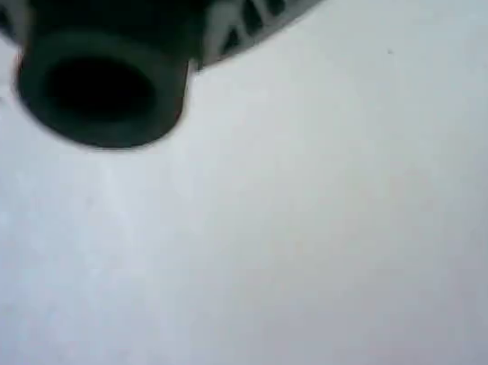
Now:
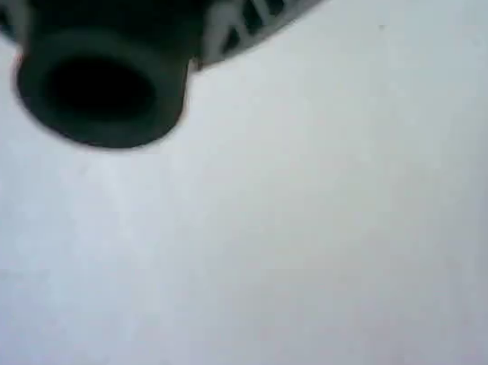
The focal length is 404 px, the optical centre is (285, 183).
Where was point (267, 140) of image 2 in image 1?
[260, 125]
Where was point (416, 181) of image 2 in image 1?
[411, 166]
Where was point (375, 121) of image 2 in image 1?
[369, 105]
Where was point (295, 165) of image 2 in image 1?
[289, 150]
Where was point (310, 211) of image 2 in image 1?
[304, 197]
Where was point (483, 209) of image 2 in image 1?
[478, 193]
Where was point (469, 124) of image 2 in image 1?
[465, 107]
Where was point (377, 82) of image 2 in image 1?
[371, 65]
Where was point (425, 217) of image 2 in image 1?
[420, 202]
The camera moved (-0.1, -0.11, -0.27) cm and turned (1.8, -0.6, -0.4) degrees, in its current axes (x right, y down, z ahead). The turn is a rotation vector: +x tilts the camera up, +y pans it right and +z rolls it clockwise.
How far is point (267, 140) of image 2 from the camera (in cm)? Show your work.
Same point in image 1: (260, 125)
Lens distortion: small
With the camera's turn undone = (260, 125) rotated by (-1.8, 0.6, 0.4) degrees = (265, 138)
Disparity in x = 265 - 267 = -2 px, too small to triangulate
Depth by eye ≈ 23.9 cm
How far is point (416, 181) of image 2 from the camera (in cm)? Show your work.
Same point in image 1: (411, 166)
Lens distortion: small
With the camera's turn undone = (411, 166) rotated by (-1.8, 0.6, 0.4) degrees = (416, 180)
Disparity in y = 180 - 181 = -1 px, too small to triangulate
Depth by eye ≈ 22.7 cm
